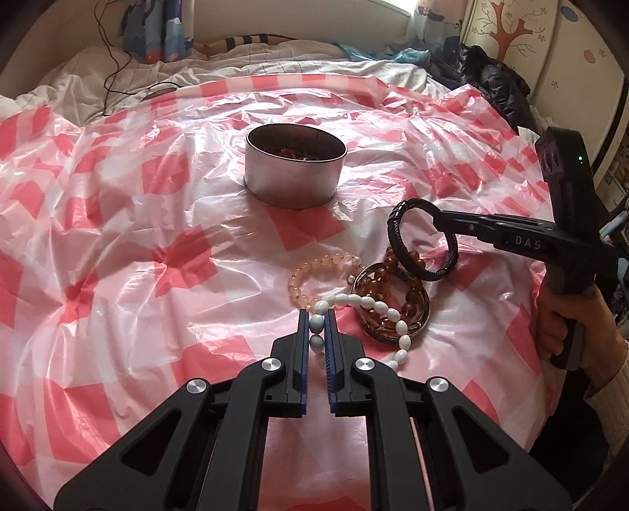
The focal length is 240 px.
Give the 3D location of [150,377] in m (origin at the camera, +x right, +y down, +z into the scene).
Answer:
(-0.097, 0.072, 0.107)

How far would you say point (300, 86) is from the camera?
449 mm

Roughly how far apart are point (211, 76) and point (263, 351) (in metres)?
0.715

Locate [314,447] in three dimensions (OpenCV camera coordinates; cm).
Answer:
(0.1, 9.2, 9.0)

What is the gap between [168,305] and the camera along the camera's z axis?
0.471 ft

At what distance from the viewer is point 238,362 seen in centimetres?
11.9

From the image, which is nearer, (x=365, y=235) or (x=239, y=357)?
(x=239, y=357)

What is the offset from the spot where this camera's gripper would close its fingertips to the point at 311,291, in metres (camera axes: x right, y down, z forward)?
(-0.001, -0.009, 0.045)

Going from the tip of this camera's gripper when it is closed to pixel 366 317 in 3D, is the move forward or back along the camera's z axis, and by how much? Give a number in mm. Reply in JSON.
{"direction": "forward", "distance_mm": 23}

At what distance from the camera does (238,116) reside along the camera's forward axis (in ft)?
1.057

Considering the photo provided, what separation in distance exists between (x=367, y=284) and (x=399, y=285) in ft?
0.102

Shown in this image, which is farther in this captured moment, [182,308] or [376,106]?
[376,106]

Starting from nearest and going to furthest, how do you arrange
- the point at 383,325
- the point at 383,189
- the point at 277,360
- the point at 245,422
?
the point at 245,422 → the point at 277,360 → the point at 383,325 → the point at 383,189

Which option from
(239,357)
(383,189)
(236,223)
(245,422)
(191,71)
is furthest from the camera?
(191,71)

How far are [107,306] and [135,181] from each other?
131mm

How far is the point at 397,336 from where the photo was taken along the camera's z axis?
147 millimetres

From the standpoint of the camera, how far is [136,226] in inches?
6.65

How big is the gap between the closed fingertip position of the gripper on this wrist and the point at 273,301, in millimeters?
41

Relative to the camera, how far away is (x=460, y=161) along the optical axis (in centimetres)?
35.4

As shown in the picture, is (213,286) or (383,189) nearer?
(213,286)

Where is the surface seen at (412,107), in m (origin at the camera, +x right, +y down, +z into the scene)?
(0.277, -0.413, 0.542)

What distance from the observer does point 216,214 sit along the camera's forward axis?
0.195 metres

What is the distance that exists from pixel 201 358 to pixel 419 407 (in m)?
0.111

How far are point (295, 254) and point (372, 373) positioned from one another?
129mm

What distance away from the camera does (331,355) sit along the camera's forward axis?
8.5 centimetres

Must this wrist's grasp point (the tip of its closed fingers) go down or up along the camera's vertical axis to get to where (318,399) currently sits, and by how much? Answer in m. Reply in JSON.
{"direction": "down", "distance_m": 0.041}

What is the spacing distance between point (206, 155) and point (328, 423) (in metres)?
0.271
